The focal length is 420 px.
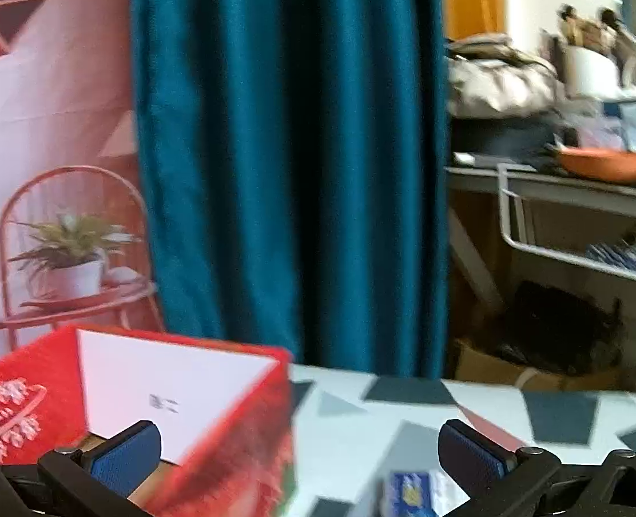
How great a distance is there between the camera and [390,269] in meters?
0.641

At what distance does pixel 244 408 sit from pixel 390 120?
1.572ft

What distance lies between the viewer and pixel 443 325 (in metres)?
0.696

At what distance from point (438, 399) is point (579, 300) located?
621mm

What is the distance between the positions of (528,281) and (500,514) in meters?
0.995

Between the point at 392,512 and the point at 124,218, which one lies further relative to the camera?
the point at 124,218

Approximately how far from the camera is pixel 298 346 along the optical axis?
0.589 meters

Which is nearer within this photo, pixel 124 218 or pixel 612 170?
pixel 612 170

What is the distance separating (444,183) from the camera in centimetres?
64.1

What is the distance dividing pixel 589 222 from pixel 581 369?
0.373m

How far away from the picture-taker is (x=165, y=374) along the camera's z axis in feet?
1.074

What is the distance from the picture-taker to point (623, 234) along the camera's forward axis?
20.86 inches

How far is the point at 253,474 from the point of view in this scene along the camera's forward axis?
0.238m

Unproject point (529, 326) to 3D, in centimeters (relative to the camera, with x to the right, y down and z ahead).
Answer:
(46.7, 13.6, 85.1)

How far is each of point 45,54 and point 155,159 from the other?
693 mm

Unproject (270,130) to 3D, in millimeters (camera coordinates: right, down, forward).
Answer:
(-59, -165, 527)

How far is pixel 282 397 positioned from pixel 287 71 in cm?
42.3

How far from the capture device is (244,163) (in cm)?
51.8

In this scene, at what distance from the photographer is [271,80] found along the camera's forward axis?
517 mm

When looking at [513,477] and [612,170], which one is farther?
[612,170]

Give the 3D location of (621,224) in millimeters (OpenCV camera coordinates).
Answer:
(462, -71, 532)

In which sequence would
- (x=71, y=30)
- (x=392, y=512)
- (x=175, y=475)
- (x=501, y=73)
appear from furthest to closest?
(x=71, y=30)
(x=501, y=73)
(x=392, y=512)
(x=175, y=475)

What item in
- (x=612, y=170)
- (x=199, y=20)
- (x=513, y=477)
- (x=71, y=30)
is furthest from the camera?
(x=71, y=30)
